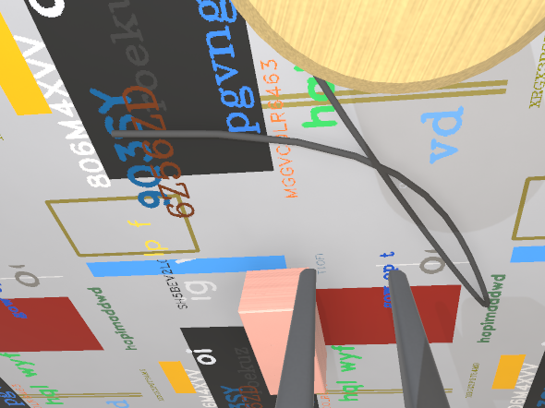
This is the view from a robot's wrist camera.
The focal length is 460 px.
### Could you tell me how far to the left or right the block at [273, 322] is from the fingers? Tell me briefly.
1.5 in to the left, roughly.

### How far in the gripper's pointing direction does the block at [273, 322] lie beyond the fingertips? Answer in a sentence.
That'd be 3.2 in.

### The gripper must shift which way to line up with point [79, 240], left or right? Tell me briefly.
Should be left.

### How far ahead along the tool axis is point [79, 240] from the TCP? Tell me briefly.
4.7 in or so.

